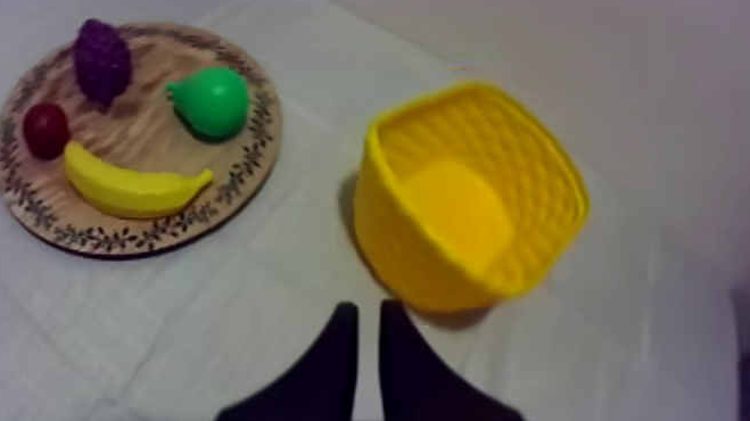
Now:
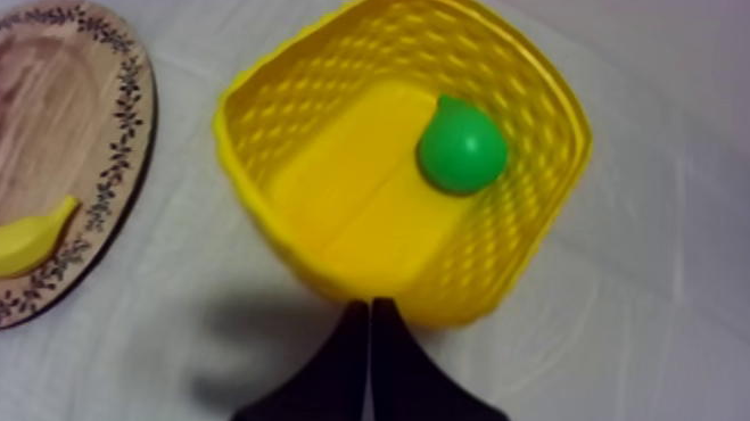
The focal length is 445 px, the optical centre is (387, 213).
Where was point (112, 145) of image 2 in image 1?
[244, 147]
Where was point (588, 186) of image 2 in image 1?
[581, 258]
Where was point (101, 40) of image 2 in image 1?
[238, 72]
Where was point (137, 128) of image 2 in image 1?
[267, 141]
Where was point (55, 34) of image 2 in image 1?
[195, 55]
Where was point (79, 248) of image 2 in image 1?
[207, 212]
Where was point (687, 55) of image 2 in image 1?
[661, 172]
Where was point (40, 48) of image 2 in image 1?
[180, 61]
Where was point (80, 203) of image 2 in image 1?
[212, 180]
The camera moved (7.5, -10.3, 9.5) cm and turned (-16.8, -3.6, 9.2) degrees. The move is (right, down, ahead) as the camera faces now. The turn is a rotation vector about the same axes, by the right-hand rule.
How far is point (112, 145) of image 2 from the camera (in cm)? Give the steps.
Match in image 1: (244, 147)
Lens distortion: too large to triangulate
Depth by eye ≈ 27.3 cm
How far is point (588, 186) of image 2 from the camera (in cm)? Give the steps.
Match in image 1: (581, 258)
Lens distortion: too large to triangulate
Depth by eye ≈ 37.2 cm
